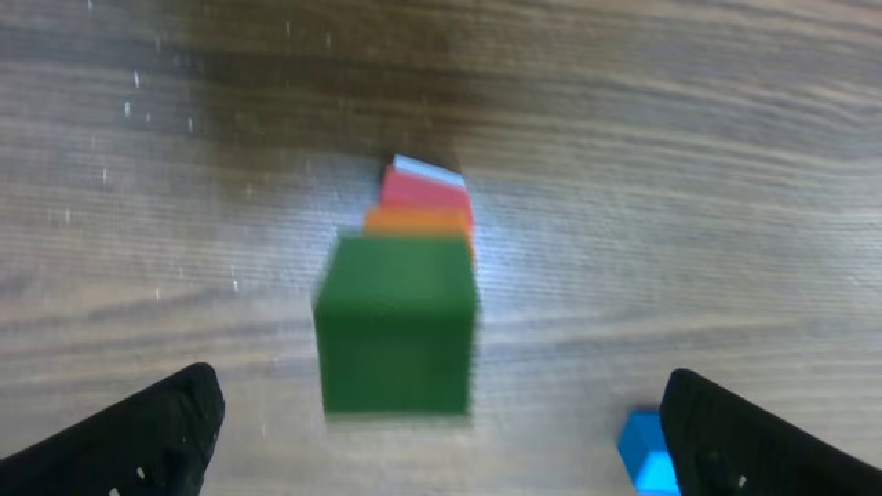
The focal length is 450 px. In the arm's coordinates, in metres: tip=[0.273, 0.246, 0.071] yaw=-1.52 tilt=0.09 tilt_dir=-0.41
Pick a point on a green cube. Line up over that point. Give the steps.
Green cube: at (397, 324)
Spot straight below the gripper: (434, 241)
Offset right in the picture ≈ -0.009 m
Offset up in the picture ≈ 0.027 m, ignoring height (the point only appears below the landing spot because of the viewpoint)
Picture right, in the arm's axes = (cos(yaw), sin(yaw)) = (cos(-1.52), sin(-1.52)) = (0.051, -0.999)
Picture up, in the arm's axes = (-sin(yaw), cos(yaw)) = (0.999, 0.051)
Move = offset right × picture right + offset up × picture up = -0.009 × (0.051, -0.999) + 0.027 × (0.999, 0.051) = (0.027, 0.010) m
Target = tip + move = (0.273, 0.246) + (0.027, 0.010) = (0.300, 0.256) m
Length of the move = √(0.027² + 0.010²) = 0.029 m
Lined up already (within 0.02 m)? 0.029 ≥ 0.02, so no
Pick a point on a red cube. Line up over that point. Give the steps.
Red cube: at (425, 182)
Spot straight below the gripper: (434, 241)
Offset right in the picture ≈ -0.005 m
Offset up in the picture ≈ 0.028 m
Picture right, in the arm's axes = (cos(yaw), sin(yaw)) = (cos(-1.52), sin(-1.52)) = (0.051, -0.999)
Picture up, in the arm's axes = (-sin(yaw), cos(yaw)) = (0.999, 0.051)
Move = offset right × picture right + offset up × picture up = -0.005 × (0.051, -0.999) + 0.028 × (0.999, 0.051) = (0.028, 0.006) m
Target = tip + move = (0.273, 0.246) + (0.028, 0.006) = (0.301, 0.252) m
Length of the move = √(0.028² + 0.006²) = 0.029 m
Lined up already (within 0.02 m)? 0.029 ≥ 0.02, so no
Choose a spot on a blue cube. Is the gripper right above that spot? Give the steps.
Blue cube: at (647, 451)
Spot straight below the gripper: (434, 241)
Offset right in the picture ≈ 0.099 m
Offset up in the picture ≈ -0.097 m
Picture right, in the arm's axes = (cos(yaw), sin(yaw)) = (cos(-1.52), sin(-1.52)) = (0.051, -0.999)
Picture up, in the arm's axes = (-sin(yaw), cos(yaw)) = (0.999, 0.051)
Move = offset right × picture right + offset up × picture up = 0.099 × (0.051, -0.999) + (-0.097) × (0.999, 0.051) = (-0.092, -0.104) m
Target = tip + move = (0.273, 0.246) + (-0.092, -0.104) = (0.181, 0.142) m
Length of the move = √((-0.092)² + (-0.104)²) = 0.139 m
Lined up (within 0.02 m)? 0.139 ≥ 0.02, so no
